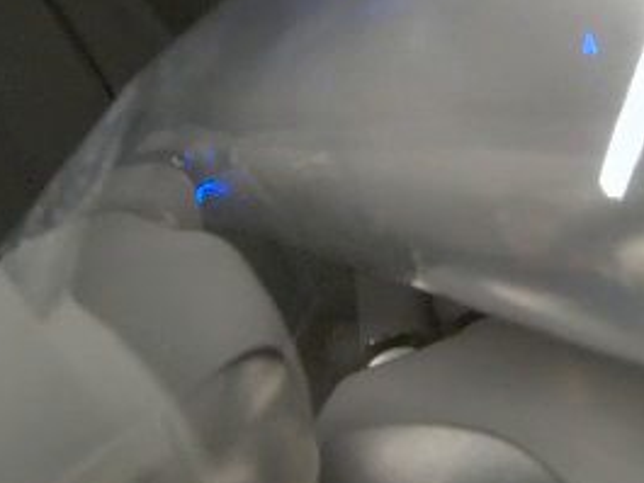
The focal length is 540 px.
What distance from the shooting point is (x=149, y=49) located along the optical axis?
1.919 ft

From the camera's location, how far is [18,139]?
571mm

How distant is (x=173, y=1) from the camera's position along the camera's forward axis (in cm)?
59.5

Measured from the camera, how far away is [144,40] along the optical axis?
0.587 m

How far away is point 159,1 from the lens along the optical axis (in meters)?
0.596
